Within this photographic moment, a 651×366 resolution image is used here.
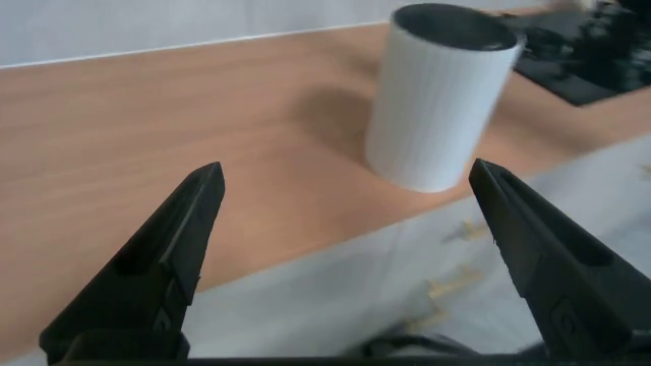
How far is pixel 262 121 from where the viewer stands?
1.698 feet

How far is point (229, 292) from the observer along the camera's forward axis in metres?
0.378

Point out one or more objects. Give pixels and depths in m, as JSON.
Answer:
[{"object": "holder", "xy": [437, 112], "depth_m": 0.360}]

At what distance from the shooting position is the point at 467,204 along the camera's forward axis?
51.1 cm

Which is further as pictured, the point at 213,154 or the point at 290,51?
the point at 290,51

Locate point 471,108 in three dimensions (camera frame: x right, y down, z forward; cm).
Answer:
(15.4, -8.5, 35.1)

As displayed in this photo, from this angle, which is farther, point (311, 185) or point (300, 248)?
point (311, 185)

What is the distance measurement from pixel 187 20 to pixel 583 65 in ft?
3.044

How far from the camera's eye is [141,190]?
0.400 meters

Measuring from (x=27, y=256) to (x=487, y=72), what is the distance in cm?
50.0

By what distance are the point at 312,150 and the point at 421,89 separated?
0.183 m

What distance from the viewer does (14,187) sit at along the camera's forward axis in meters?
0.386

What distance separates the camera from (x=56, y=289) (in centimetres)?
30.8

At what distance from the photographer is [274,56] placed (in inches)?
26.80

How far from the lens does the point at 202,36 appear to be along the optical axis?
70.0 centimetres

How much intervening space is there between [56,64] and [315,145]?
1.684 ft

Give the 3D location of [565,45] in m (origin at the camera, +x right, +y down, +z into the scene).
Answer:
(0.606, -0.364, 0.831)
